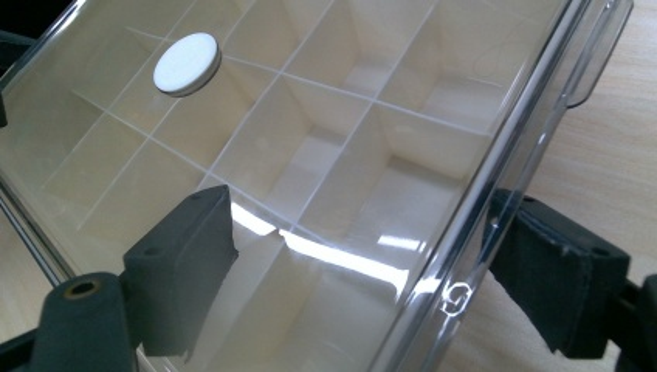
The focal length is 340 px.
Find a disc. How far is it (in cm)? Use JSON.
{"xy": [186, 62], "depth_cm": 15.3}
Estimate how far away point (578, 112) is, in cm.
16.3
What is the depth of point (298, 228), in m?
0.133
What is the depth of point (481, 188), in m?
0.087
